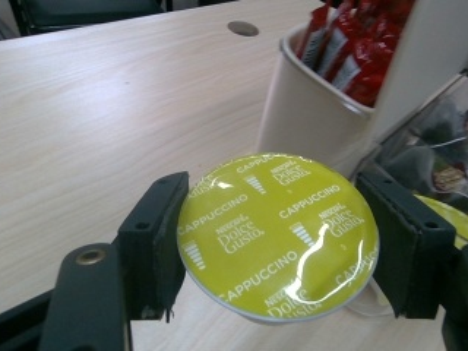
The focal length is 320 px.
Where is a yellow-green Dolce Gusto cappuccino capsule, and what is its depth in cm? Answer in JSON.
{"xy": [278, 237], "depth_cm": 8.1}
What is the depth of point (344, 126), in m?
0.154
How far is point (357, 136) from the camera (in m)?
0.153
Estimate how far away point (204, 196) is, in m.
0.092
